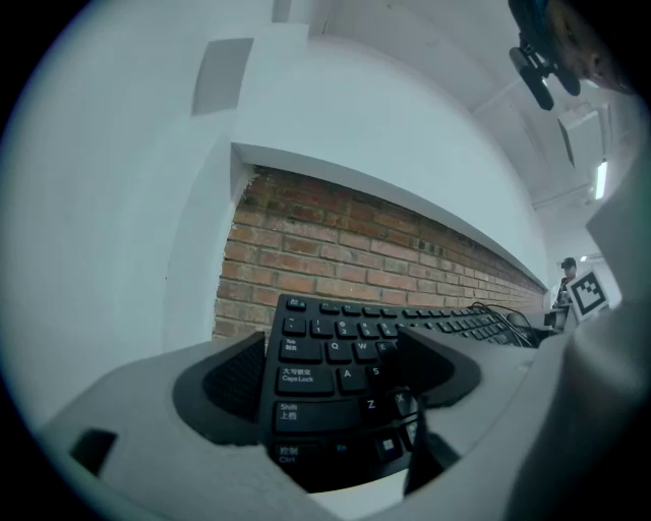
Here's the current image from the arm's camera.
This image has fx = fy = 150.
Query: How far is the spot at (437,233) from me, looking through this camera?
Result: ~64.0 cm
Query: From the camera, how far is the spot at (461,187)?
Result: ~52.3 cm
Query: is the spot at (308,232) further away than 30 cm from cam
True or false?
Result: true
